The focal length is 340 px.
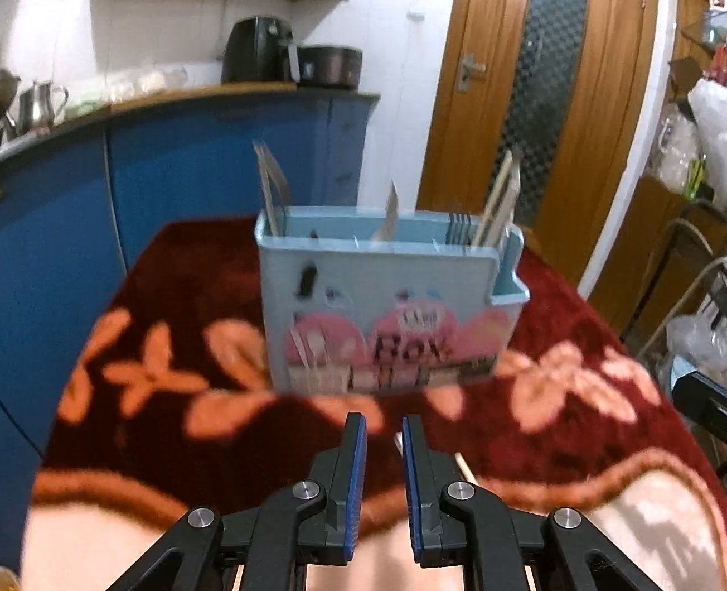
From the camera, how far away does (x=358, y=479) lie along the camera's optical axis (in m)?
0.08

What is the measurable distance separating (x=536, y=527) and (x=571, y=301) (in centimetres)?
39.1

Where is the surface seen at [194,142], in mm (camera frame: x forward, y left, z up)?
(649, 378, 348)

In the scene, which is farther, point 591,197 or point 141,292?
point 591,197

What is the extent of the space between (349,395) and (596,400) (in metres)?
0.22

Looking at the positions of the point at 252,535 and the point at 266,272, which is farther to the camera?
the point at 266,272

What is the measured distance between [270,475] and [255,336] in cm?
13.2

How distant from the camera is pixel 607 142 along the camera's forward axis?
1076mm

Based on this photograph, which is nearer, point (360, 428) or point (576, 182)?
point (360, 428)

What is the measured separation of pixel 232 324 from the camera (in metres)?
0.29

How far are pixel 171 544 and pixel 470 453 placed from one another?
7.68 inches

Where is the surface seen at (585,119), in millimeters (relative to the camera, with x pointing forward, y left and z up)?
(1080, -898, 772)

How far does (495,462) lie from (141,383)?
27.5 centimetres

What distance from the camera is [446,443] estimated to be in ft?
0.68

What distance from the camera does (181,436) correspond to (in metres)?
0.19

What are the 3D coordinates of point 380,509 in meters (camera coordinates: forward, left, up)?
(0.167, -0.008, -0.120)

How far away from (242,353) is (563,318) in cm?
34.2

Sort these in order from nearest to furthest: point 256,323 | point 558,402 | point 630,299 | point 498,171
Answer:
point 558,402
point 256,323
point 630,299
point 498,171

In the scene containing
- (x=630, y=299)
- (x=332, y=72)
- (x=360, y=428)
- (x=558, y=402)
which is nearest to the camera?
(x=360, y=428)

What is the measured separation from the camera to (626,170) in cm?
108.9

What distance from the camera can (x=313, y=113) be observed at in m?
1.04

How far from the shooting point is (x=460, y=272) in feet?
0.66

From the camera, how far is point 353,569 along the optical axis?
0.14 m
